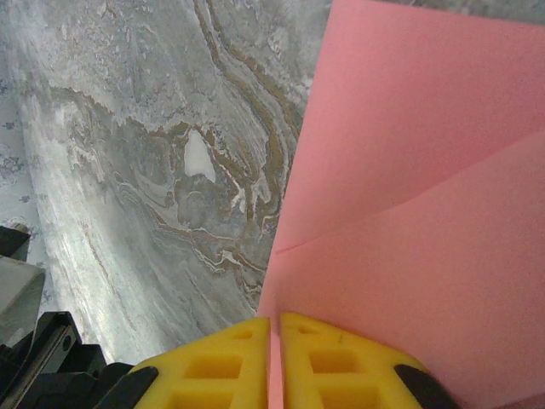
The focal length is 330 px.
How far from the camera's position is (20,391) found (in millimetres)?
115

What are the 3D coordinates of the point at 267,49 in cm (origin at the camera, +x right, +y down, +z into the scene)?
(-0.1, -3.9, 8.3)

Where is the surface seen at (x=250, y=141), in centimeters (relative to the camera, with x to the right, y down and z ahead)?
(-0.7, -1.8, 9.5)

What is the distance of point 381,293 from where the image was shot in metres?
0.07

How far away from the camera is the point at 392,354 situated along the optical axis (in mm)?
67

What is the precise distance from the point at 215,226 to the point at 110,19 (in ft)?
0.39

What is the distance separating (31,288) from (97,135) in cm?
15.0

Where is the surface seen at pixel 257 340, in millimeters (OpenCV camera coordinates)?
(-4, 31, 75)

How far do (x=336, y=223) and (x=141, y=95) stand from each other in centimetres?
11.4

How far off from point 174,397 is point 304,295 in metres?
0.04

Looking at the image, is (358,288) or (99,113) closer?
(358,288)

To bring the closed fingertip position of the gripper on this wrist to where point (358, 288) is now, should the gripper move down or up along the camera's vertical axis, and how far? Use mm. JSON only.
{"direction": "up", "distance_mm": 17}

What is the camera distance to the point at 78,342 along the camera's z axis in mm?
150

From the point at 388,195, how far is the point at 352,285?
0.02 m

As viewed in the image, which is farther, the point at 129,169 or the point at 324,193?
the point at 129,169

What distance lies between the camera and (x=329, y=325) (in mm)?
83

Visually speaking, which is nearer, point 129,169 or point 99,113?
point 129,169

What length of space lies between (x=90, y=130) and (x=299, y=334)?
203 mm

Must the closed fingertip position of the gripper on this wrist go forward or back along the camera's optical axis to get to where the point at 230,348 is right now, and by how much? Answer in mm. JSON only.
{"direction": "back", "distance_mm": 22}

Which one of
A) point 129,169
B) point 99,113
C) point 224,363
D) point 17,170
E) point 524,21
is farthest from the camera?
point 17,170

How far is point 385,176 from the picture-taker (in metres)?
0.06

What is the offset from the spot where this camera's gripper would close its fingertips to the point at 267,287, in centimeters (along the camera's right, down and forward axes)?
(-0.3, -1.0, 0.7)

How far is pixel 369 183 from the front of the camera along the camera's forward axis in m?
0.07

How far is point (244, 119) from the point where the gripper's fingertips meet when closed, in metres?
0.06

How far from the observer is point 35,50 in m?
0.31

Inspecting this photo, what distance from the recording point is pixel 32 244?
54.8 centimetres

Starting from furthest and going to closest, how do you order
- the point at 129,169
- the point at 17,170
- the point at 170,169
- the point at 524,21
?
the point at 17,170 → the point at 129,169 → the point at 170,169 → the point at 524,21
